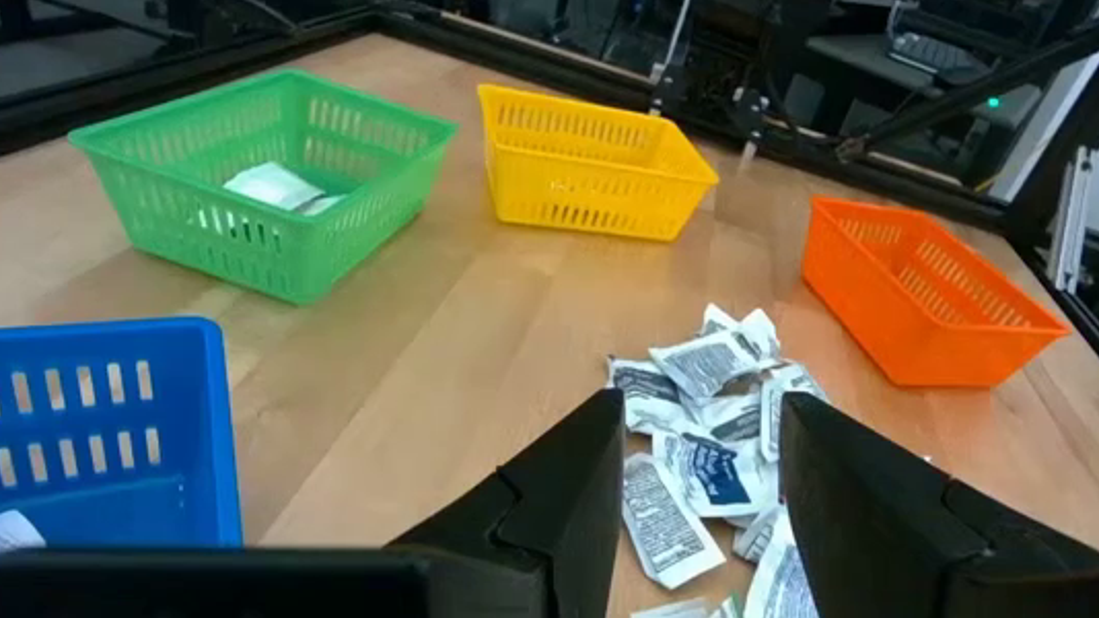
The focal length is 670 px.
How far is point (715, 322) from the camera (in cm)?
38.5
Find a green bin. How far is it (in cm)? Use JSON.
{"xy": [287, 118], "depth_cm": 39.8}
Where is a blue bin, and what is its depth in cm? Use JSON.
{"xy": [99, 396], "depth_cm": 19.7}
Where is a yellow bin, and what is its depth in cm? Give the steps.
Location: (597, 169)
Edges: (486, 151), (709, 188)
Span in pixels = √((709 - 486)² + (188 - 151)²) = 226 px
Real span ≈ 14.4 cm
Depth = focal length × real span / span in pixels = 670 × 14.4 / 226 = 42.7 cm
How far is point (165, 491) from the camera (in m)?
0.21
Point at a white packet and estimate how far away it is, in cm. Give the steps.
Location: (680, 555)
Edges: (633, 537), (685, 504)
Span in pixels = √((685 - 633)² + (537 - 504)²) = 62 px
Real span ≈ 2.4 cm
Depth = focal length × real span / span in pixels = 670 × 2.4 / 62 = 25.9 cm
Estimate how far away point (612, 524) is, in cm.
9.3
